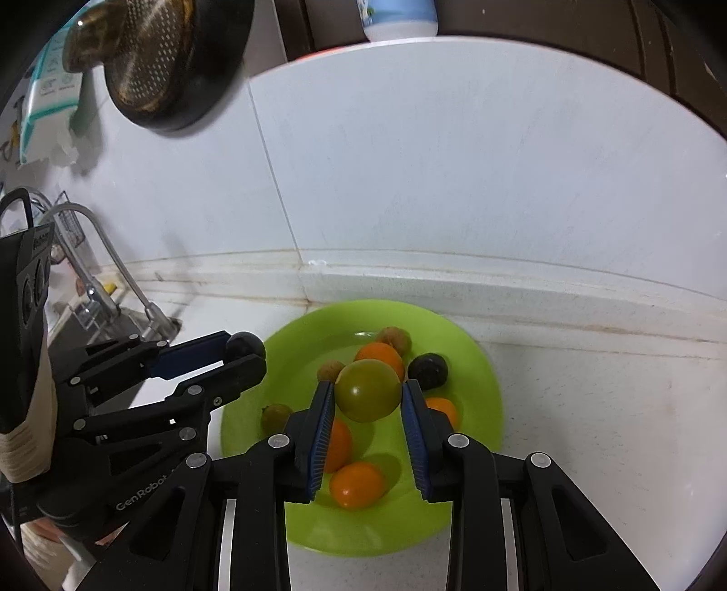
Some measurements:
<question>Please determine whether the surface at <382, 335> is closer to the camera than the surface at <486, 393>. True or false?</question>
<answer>False.</answer>
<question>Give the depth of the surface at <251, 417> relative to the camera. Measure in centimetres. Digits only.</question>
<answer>20.3</answer>
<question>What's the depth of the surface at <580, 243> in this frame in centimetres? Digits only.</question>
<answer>18.4</answer>
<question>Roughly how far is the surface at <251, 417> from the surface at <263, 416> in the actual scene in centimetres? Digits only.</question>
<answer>2.3</answer>
